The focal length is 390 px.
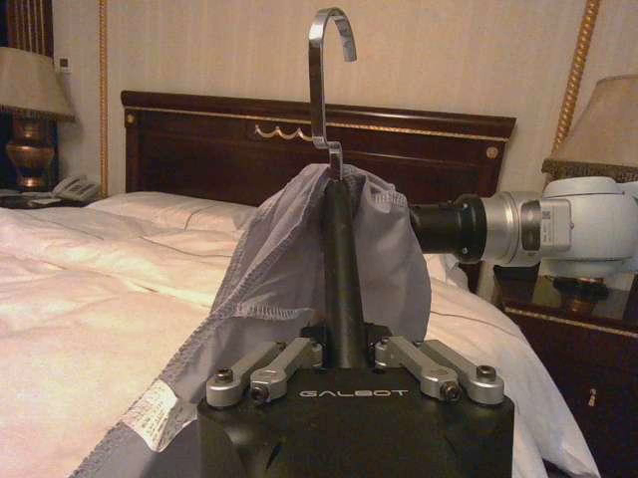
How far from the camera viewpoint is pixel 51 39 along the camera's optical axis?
2.31m

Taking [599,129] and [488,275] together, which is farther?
[488,275]

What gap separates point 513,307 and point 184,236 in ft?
3.46

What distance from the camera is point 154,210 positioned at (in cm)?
176.1

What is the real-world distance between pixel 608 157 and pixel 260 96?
1.49 meters

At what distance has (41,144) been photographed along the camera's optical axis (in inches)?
86.71

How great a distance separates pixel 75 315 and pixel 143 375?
264 mm

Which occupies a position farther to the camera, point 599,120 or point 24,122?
point 24,122

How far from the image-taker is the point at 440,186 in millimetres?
1719

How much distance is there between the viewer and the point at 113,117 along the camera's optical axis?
7.410 ft

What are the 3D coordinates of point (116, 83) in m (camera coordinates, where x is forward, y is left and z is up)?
(2.214, 1.161, 0.912)

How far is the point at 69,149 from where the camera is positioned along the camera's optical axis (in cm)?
240.9

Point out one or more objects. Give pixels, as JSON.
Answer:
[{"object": "clothes hanger", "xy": [334, 148]}]

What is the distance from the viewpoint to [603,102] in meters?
1.26

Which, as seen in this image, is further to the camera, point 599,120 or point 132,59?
point 132,59

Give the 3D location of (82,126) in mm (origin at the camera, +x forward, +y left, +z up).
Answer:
(2345, 1434, 702)

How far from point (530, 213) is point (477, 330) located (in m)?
0.54

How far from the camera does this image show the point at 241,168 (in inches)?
78.88
